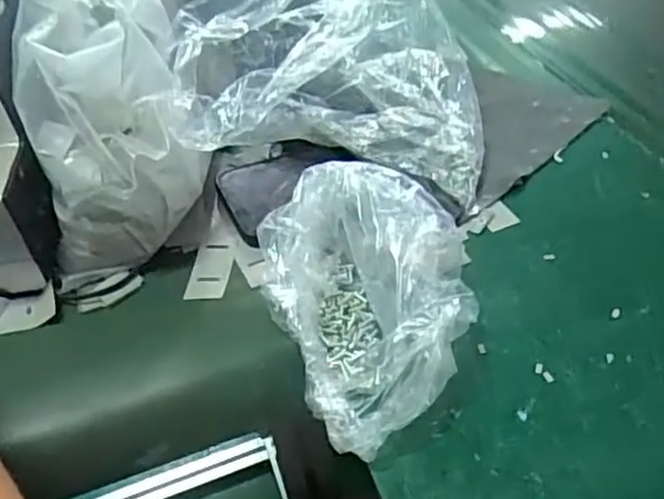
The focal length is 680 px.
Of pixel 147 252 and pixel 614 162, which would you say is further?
pixel 614 162

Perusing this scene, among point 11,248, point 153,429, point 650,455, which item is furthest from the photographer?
point 11,248

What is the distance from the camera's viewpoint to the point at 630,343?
380mm

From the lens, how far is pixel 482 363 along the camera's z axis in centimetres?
38.0

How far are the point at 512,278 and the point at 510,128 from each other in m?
0.149

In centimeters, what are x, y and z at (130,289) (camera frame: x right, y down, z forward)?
(-12.7, 2.6, 43.0)

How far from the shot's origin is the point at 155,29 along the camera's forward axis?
1.547 ft

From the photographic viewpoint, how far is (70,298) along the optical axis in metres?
0.425

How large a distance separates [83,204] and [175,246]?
0.223ft

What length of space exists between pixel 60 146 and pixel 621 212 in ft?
1.175

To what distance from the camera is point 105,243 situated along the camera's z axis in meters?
0.421

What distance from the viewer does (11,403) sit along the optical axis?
386 millimetres

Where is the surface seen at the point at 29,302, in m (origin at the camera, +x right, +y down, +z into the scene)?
(-0.191, 0.033, 0.430)

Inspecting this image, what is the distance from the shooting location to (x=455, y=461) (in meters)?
0.338

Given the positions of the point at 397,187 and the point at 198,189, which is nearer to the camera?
the point at 397,187

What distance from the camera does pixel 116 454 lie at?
0.366 metres

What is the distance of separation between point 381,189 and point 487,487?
17.2 centimetres

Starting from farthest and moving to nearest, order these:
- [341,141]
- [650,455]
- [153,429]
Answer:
1. [341,141]
2. [153,429]
3. [650,455]

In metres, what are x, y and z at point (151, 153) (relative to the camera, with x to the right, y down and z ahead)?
(-0.108, -0.057, 0.409)

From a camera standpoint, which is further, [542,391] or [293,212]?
[293,212]

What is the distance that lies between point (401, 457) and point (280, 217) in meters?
0.158

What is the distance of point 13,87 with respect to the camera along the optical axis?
404mm

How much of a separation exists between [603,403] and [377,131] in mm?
231
